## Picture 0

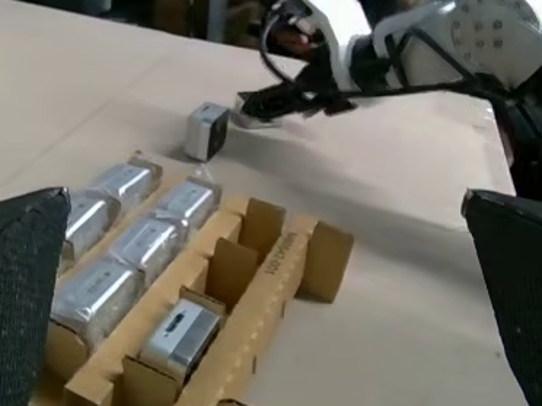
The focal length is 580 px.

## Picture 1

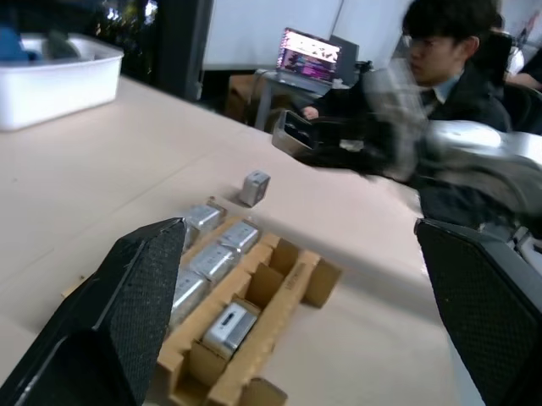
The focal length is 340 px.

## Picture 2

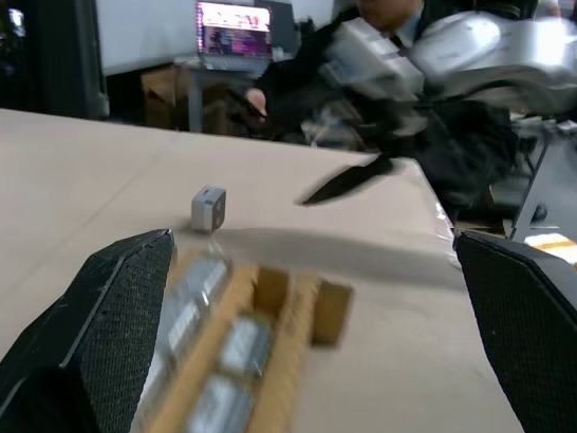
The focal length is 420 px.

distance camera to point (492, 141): 0.888 m
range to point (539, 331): 0.072 m
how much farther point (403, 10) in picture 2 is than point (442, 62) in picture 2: 0.643 m
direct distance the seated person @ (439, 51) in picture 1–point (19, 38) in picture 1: 0.956 m
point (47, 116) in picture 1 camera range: 0.490 m
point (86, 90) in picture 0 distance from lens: 0.554 m
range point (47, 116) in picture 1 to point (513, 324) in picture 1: 0.591 m
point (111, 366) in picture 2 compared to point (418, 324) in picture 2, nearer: Point (111, 366) in picture 2
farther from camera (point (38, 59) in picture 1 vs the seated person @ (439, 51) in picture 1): The seated person @ (439, 51) in picture 1
